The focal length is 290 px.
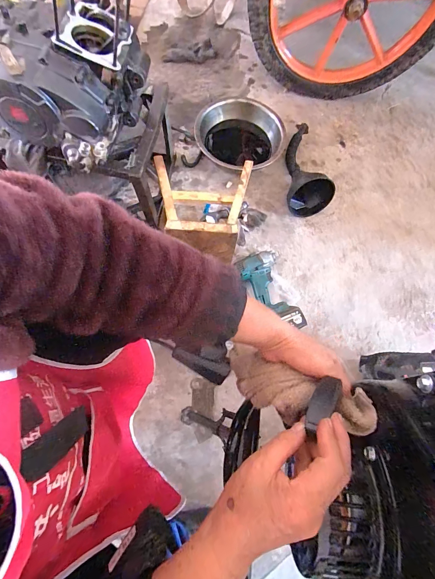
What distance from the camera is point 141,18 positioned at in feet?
3.859

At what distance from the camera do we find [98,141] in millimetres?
556

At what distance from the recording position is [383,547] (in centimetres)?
25.9

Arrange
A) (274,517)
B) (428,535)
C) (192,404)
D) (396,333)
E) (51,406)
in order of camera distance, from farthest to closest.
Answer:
(396,333)
(192,404)
(51,406)
(428,535)
(274,517)

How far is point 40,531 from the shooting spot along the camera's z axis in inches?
10.87

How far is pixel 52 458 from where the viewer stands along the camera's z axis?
280 mm

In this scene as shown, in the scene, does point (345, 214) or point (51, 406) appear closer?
point (51, 406)

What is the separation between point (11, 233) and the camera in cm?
18.6

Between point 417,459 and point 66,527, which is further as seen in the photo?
point 66,527

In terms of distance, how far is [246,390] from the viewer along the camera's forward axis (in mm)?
382

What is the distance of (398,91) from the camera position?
1.135 m

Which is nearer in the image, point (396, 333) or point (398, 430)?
point (398, 430)

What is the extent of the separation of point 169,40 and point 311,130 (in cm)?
67.0

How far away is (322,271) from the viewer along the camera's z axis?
0.898 m

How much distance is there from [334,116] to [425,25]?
0.312m

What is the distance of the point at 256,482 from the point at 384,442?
0.473ft

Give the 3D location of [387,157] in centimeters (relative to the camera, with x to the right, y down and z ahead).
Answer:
(61.1, -47.4, 104.1)

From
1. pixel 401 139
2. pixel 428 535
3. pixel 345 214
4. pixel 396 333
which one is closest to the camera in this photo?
pixel 428 535

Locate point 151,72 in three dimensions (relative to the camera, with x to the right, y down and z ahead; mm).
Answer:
(-248, -815, 1086)

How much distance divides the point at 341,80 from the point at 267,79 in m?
0.269

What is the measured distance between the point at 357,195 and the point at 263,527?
1006 millimetres

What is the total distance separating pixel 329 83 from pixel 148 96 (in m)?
0.716

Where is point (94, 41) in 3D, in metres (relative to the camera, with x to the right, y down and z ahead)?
(-0.239, -0.483, 0.563)
